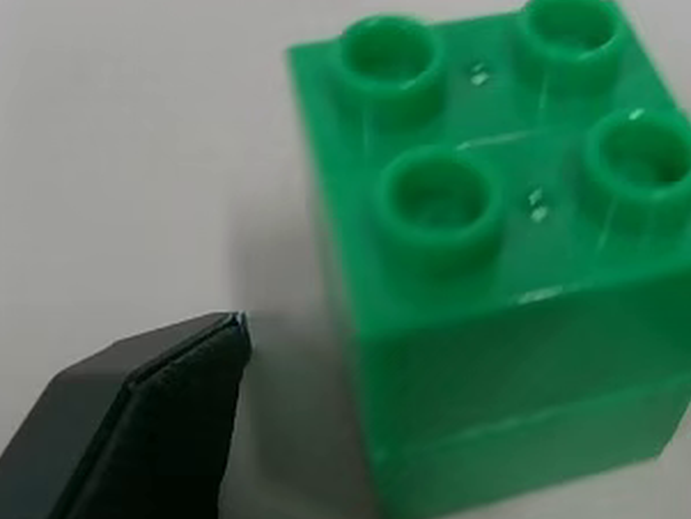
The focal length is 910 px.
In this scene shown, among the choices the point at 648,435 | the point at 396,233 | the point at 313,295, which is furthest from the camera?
the point at 313,295

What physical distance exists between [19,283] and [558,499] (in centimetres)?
6.5

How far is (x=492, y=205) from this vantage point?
0.065 metres

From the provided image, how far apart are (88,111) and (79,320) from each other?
0.033 metres

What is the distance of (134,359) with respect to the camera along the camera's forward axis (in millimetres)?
86

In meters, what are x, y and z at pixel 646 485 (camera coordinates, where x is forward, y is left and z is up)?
(0.088, -0.031, -0.023)

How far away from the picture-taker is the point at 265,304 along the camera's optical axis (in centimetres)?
10.5

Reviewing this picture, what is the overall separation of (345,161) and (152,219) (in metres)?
0.045

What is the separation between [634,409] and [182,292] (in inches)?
2.07

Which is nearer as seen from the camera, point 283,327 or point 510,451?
point 510,451

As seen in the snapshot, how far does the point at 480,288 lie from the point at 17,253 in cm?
6.5

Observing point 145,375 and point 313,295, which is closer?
point 145,375

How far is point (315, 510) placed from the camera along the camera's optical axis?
9.2 cm

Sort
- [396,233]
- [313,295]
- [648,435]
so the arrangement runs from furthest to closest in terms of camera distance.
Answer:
[313,295] > [648,435] > [396,233]

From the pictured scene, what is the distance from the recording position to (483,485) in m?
0.085

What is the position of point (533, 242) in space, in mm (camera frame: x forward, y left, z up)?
(68, -14, 1)

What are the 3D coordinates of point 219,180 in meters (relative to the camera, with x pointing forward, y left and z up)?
(0.116, 0.015, 0.010)

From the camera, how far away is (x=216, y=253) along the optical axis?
0.358 feet

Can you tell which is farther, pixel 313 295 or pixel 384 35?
pixel 313 295

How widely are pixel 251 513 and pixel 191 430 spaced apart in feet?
0.040

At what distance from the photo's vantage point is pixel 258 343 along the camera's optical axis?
0.103m

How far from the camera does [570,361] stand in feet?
0.238

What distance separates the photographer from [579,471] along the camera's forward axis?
0.088 metres
